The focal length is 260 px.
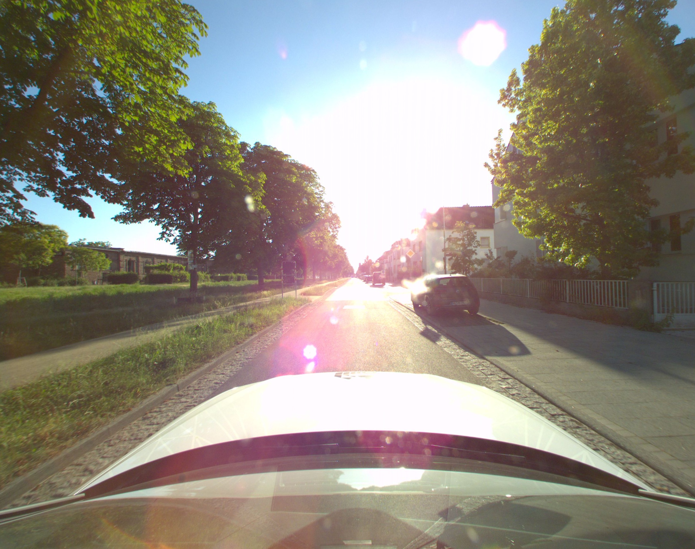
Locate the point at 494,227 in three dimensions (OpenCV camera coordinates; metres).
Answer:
(9.69, -3.05, 17.68)

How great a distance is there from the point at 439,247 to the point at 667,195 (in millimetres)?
28008

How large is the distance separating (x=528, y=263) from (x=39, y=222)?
1840 centimetres

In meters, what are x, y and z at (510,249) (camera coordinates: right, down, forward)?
(9.73, -1.43, 16.05)

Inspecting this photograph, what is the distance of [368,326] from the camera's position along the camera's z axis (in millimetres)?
7429

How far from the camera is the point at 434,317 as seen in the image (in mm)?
8932

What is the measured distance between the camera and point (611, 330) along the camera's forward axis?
6.11 meters

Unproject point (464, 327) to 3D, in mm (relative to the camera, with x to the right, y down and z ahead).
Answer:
(3087, 1471, 7146)

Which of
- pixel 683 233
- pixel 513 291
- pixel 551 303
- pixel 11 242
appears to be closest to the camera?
pixel 683 233

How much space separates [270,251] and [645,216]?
23.9 meters

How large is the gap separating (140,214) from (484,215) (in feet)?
131

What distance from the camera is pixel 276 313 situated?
8963 millimetres

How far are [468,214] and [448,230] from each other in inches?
241

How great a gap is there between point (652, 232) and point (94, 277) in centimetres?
6692

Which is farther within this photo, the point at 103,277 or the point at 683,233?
the point at 103,277

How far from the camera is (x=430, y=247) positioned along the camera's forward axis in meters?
35.8

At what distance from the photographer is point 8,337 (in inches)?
200

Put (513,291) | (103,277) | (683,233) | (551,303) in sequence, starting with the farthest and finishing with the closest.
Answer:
(103,277), (513,291), (551,303), (683,233)

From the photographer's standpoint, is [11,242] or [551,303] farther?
[11,242]

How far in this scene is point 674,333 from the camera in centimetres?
562

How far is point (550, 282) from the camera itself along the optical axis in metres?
9.24

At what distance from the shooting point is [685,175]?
7474 millimetres

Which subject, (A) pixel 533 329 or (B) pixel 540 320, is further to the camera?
(B) pixel 540 320
